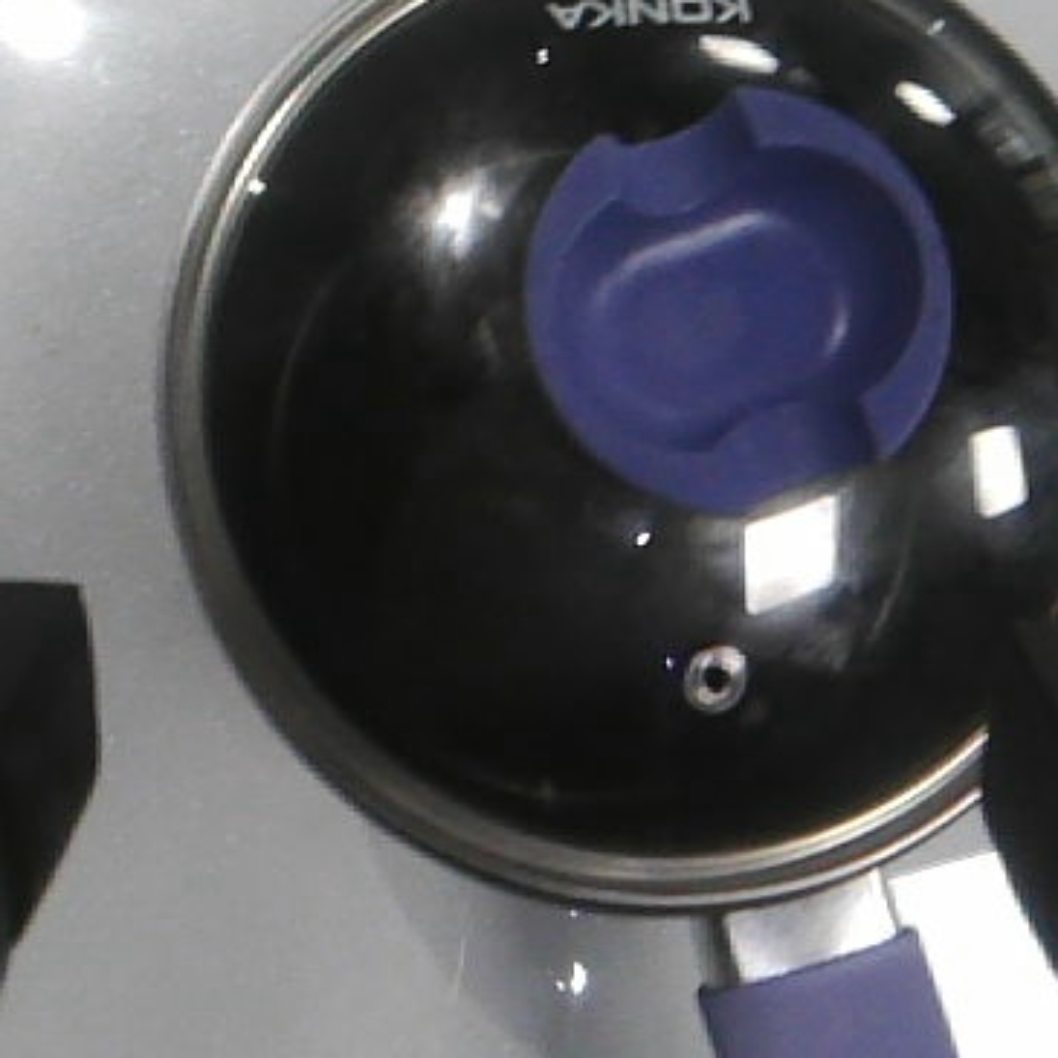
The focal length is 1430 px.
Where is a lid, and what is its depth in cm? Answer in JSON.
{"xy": [653, 404], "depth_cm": 19.2}
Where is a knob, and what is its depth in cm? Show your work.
Position in the image: (740, 302)
Edge pixels: (538, 372), (941, 232)
Size in the image = √((941 − 538)² + (372 − 232)²) = 427 px
True size ≈ 6.0 cm
Depth = focal length × true size ÷ size in the image = 1430 × 6.0 ÷ 427 = 20.1 cm
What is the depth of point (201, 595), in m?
0.23
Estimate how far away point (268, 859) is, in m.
0.30
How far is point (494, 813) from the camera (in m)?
0.22
